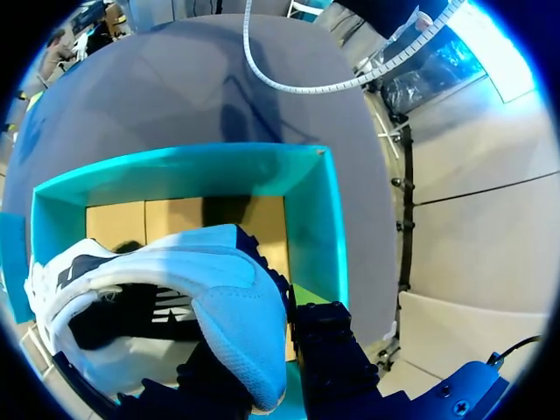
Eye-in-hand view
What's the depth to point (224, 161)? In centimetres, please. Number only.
14.3
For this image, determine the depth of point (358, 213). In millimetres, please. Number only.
308
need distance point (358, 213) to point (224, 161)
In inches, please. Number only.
9.9
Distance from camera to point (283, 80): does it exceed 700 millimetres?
No
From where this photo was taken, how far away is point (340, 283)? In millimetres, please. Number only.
134
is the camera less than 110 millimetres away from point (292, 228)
No
